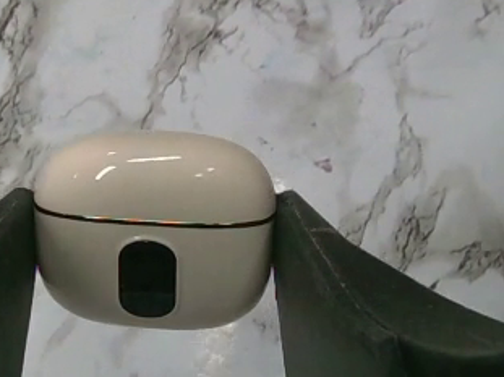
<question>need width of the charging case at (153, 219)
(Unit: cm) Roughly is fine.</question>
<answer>5 centimetres</answer>
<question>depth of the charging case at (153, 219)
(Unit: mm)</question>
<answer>130 millimetres</answer>
